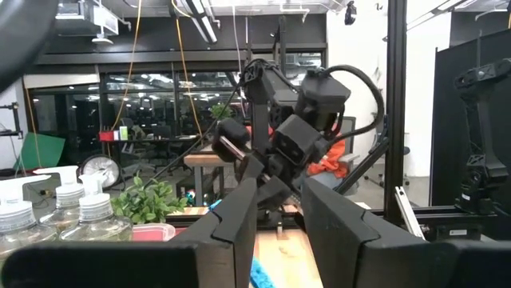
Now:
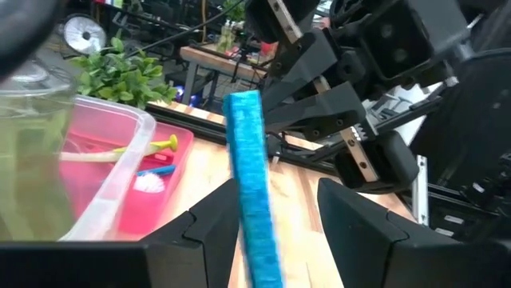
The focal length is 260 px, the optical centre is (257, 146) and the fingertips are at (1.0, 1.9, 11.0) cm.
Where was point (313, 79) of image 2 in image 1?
[257, 177]
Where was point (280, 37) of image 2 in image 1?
[235, 159]
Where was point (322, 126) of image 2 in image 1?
[273, 200]
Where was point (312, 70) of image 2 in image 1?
[253, 175]
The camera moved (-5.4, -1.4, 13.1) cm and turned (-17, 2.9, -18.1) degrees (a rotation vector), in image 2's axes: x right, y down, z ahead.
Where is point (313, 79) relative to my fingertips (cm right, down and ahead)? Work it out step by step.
In image 1: (257, 177)
Lens distortion: small
With the camera's turn undone = (257, 177) rotated by (17, -2.9, 18.1) degrees = (246, 97)
Parallax in x = 246 - 313 = -67 px
Pixels from centre = 246 - 257 = -11 px
Depth = (focal length * move right - pixels from centre * move ahead) / parallax = (260 * (-5.4) - (-11) * 13.1) / (-67) = (-1404 - (-144.1)) / (-67) = -1259.9 / (-67) = 18.8 cm
Right of the camera = (x - centre x) * depth / focal length = (313 - 257) * 18.8 / 260 = 4.0 cm
Down from the camera = (y - centre y) * depth / focal length = (79 - 146) * 18.8 / 260 = -4.8 cm
From the fingertips = (right, down, depth) - fingertips = (4.0, -4.8, 18.8) - (1.0, 1.9, 11.0) = (3.0, -6.7, 7.8) cm
If I closed now, would that point be between the fingertips? no
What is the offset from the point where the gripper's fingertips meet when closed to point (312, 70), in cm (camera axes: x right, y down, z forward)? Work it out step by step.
In image 1: (253, 175)
Lens distortion: small
With the camera's turn undone = (253, 175) rotated by (17, -2.9, 18.1) degrees = (243, 94)
Parallax in x = 243 - 312 = -69 px
Pixels from centre = 243 - 257 = -14 px
Depth = (focal length * move right - pixels from centre * move ahead) / parallax = (260 * (-5.4) - (-14) * 13.1) / (-69) = (-1404 - (-183.4)) / (-69) = -1220.6 / (-69) = 17.7 cm
Right of the camera = (x - centre x) * depth / focal length = (312 - 257) * 17.7 / 260 = 3.7 cm
Down from the camera = (y - centre y) * depth / focal length = (70 - 146) * 17.7 / 260 = -5.2 cm
From the fingertips = (right, down, depth) - fingertips = (3.7, -5.2, 17.7) - (1.0, 1.9, 11.0) = (2.7, -7.1, 6.7) cm
If I closed now, would that point be between the fingertips? no
